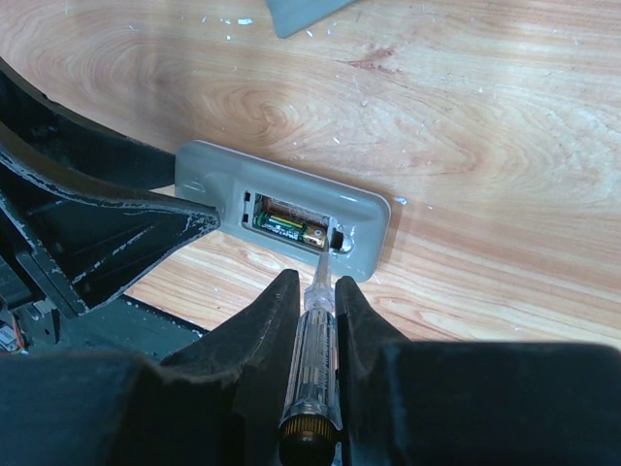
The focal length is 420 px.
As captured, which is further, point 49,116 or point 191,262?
point 191,262

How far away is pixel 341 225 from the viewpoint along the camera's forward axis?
219mm

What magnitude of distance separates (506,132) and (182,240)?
171 mm

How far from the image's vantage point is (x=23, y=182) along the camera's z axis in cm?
15.4

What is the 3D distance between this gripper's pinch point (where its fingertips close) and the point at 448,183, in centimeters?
9.5

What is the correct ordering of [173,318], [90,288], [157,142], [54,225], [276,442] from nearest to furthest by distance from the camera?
1. [276,442]
2. [54,225]
3. [90,288]
4. [157,142]
5. [173,318]

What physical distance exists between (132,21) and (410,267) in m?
0.218

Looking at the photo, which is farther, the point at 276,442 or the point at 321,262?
the point at 321,262

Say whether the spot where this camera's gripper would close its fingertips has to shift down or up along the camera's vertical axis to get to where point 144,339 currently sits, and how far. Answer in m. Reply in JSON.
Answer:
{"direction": "down", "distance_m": 0.071}

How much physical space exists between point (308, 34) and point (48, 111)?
0.431ft

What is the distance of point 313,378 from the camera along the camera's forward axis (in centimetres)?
9.3

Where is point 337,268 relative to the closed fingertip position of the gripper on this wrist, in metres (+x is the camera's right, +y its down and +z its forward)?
(0.013, 0.002, 0.081)

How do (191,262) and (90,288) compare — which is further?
(191,262)

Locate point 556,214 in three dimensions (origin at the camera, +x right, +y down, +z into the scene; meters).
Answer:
(0.115, -0.009, 0.187)

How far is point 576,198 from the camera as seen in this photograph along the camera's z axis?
0.593ft

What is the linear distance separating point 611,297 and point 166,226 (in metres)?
0.220

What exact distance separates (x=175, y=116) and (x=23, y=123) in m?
0.082

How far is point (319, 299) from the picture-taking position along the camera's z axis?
137 millimetres

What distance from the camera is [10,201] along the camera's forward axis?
0.488ft

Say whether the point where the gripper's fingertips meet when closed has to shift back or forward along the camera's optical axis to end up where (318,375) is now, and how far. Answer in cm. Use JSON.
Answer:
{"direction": "back", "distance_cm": 5.6}

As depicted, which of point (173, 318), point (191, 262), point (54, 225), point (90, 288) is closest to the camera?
point (54, 225)

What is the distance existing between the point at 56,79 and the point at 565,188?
0.324m

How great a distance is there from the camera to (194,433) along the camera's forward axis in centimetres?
4.8

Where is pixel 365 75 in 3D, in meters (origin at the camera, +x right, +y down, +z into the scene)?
(0.027, -0.078, 0.203)

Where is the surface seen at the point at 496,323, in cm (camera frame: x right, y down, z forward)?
(10.0, 4.9, 21.7)

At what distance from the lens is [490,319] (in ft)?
0.714

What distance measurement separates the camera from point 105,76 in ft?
0.902
